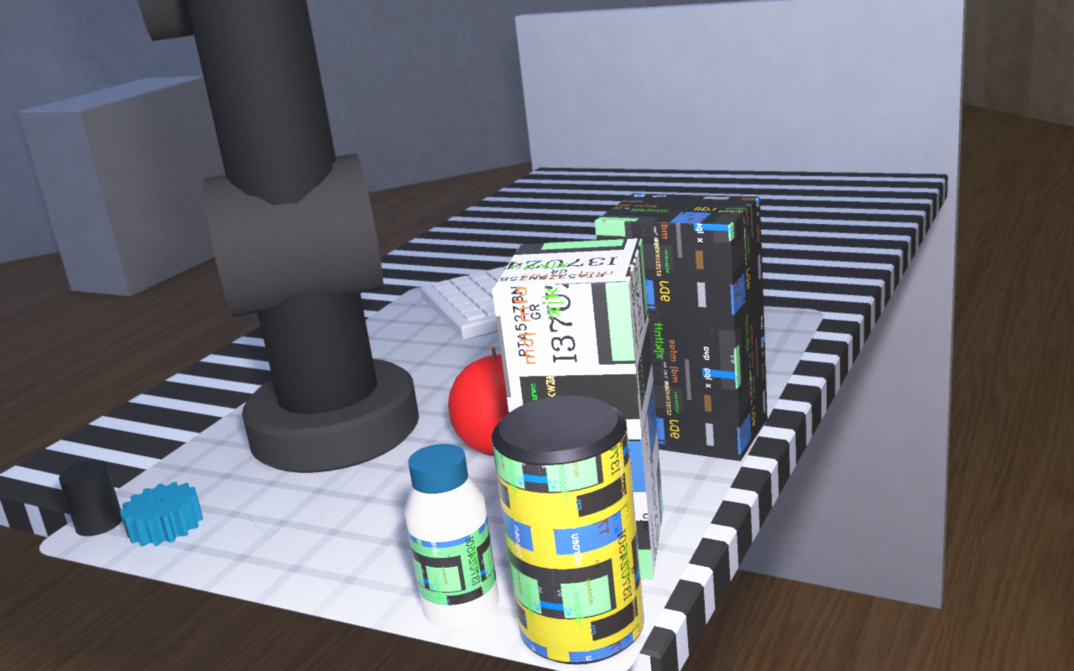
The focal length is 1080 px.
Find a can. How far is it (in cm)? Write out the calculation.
Pixel: (570, 527)
Opposite edges: (505, 536), (635, 524)
Size in the image = √((635 − 505)² + (536 − 524)²) = 131 px
True size ≈ 6.4 cm
Depth = focal length × true size / size in the image = 1080 × 6.4 / 131 = 52.8 cm
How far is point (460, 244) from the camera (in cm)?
122.1
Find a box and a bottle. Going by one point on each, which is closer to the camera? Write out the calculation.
Box: pixel (701, 316), depth ≈ 67.8 cm
Bottle: pixel (450, 539), depth ≈ 55.8 cm
Comparison: 55.8 < 67.8
Closer: bottle
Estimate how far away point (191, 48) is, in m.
3.685
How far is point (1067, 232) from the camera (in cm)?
280.9
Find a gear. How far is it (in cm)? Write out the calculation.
Pixel: (161, 513)
Opposite edges: (124, 524), (198, 503)
Size in the image = √((198 − 124)² + (524 − 503)²) = 77 px
True size ≈ 4.7 cm
Depth = focal length × true size / size in the image = 1080 × 4.7 / 77 = 65.9 cm
